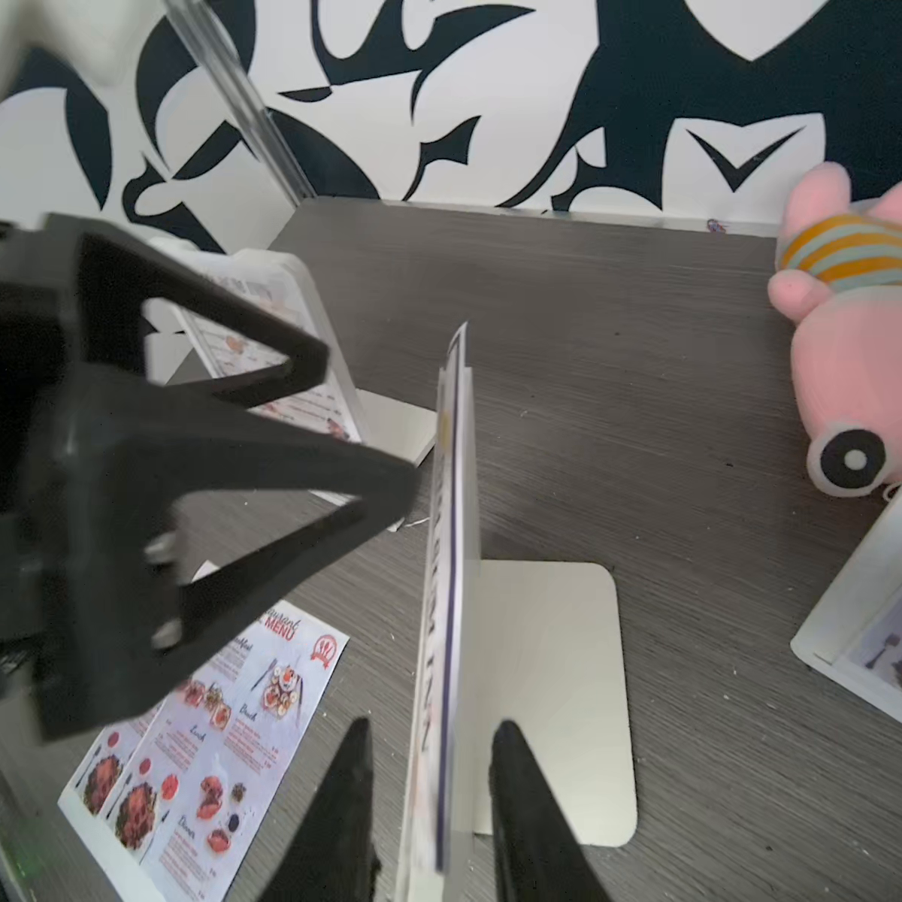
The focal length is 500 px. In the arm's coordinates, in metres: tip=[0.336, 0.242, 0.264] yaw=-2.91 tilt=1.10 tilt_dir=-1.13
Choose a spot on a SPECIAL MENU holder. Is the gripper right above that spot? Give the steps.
SPECIAL MENU holder: at (563, 693)
Spot straight below the gripper: (610, 796)
Gap right in the picture ≈ -0.021 m
Gap up in the picture ≈ 0.051 m
Picture right, in the arm's axes = (cos(yaw), sin(yaw)) = (cos(-2.91), sin(-2.91)) = (-0.973, -0.230)
Picture up, in the arm's axes = (-sin(yaw), cos(yaw)) = (0.230, -0.973)
Move = gap right * picture right + gap up * picture up = -0.021 * (-0.973, -0.230) + 0.051 * (0.230, -0.973) = (0.032, -0.045) m
Goal = tip + move = (0.336, 0.242) + (0.032, -0.045) = (0.368, 0.197) m
Length of the move = sqrt(0.032^2 + (-0.045)^2) = 0.055 m
Lined up (within 0.02 m)? 0.055 >= 0.02, so no
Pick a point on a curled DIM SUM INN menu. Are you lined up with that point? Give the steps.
Curled DIM SUM INN menu: at (167, 797)
Spot straight below the gripper: (610, 796)
Gap right in the picture ≈ -0.322 m
Gap up in the picture ≈ 0.001 m
Picture right, in the arm's axes = (cos(yaw), sin(yaw)) = (cos(-2.91), sin(-2.91)) = (-0.973, -0.230)
Picture up, in the arm's axes = (-sin(yaw), cos(yaw)) = (0.230, -0.973)
Move = gap right * picture right + gap up * picture up = -0.322 * (-0.973, -0.230) + 0.001 * (0.230, -0.973) = (0.314, 0.073) m
Goal = tip + move = (0.336, 0.242) + (0.314, 0.073) = (0.650, 0.315) m
Length of the move = sqrt(0.314^2 + 0.073^2) = 0.322 m
Lined up (within 0.02 m)? 0.322 >= 0.02, so no
